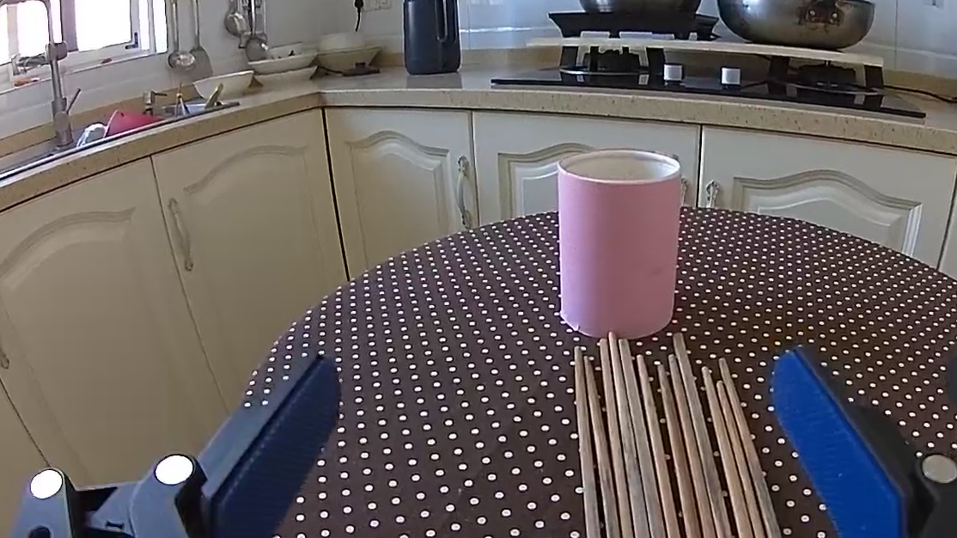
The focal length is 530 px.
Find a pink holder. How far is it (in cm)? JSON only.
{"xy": [619, 247], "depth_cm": 32.5}
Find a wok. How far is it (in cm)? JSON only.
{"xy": [795, 16], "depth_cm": 79.4}
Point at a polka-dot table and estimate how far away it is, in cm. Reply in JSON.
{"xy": [422, 406], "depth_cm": 28.1}
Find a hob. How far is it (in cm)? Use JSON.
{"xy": [710, 79], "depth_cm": 89.3}
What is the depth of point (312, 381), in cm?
9.6
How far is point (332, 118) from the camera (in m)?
1.095
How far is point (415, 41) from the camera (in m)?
1.243
